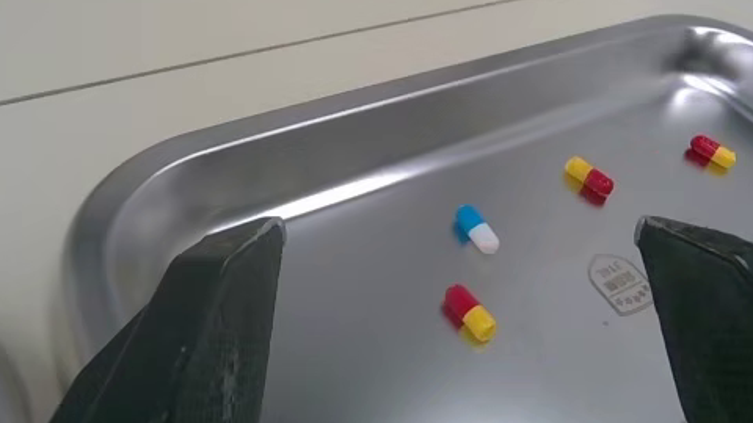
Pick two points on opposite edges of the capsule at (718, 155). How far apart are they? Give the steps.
Actual span ≈ 2.0 cm
Edges: (692, 140), (733, 165)
Apparent span = √((733 − 692)² + (165 − 140)²) = 48 px
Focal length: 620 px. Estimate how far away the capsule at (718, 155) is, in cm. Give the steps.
Distance from the camera = focal length × actual span / apparent span = 620 × 2.0 / 48 = 25.8 cm
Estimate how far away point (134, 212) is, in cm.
17.5
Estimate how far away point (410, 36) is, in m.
0.299
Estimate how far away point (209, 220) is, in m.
0.198
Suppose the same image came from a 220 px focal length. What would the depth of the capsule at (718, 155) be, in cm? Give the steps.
Distance from the camera = focal length × actual span / apparent span = 220 × 2.0 / 48 = 9.2 cm
